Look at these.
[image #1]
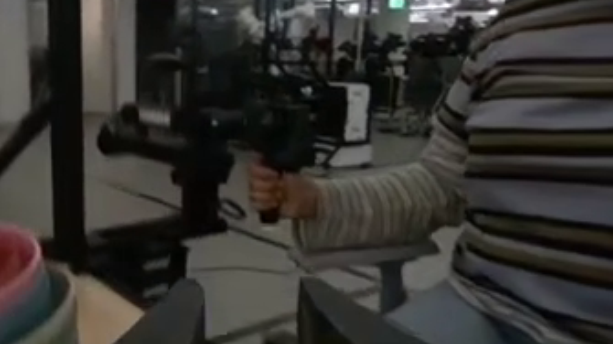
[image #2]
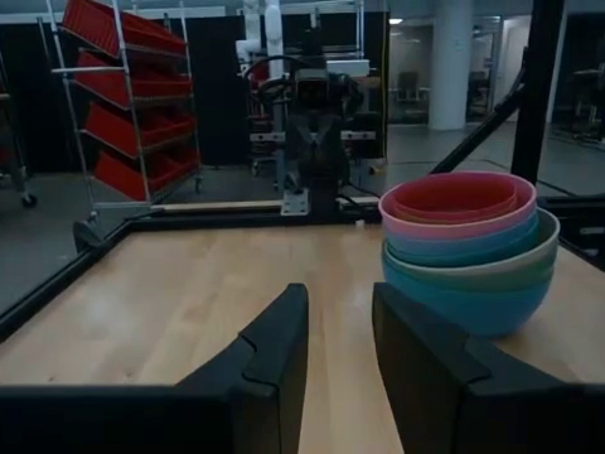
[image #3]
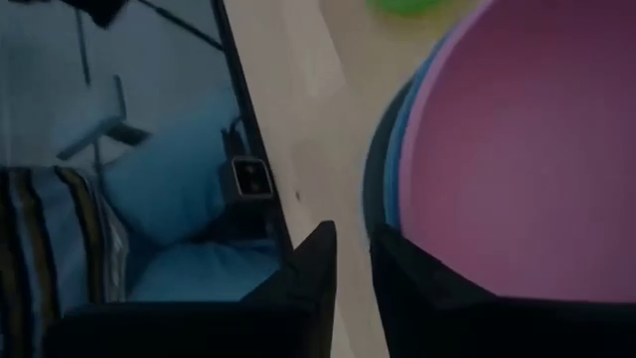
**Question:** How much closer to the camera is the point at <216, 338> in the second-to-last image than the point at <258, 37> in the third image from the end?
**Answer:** 17.2 feet

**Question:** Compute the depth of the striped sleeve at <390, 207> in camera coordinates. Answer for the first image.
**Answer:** Roughly 2.8 feet

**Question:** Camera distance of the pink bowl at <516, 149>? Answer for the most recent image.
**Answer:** Roughly 0.5 feet

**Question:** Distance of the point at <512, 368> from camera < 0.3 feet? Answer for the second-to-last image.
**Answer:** Yes

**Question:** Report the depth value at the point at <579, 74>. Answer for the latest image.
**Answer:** Roughly 0.4 feet

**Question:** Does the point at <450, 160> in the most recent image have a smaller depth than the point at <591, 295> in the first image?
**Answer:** Yes

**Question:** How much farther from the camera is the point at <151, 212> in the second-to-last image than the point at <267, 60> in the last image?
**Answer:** 1.5 feet

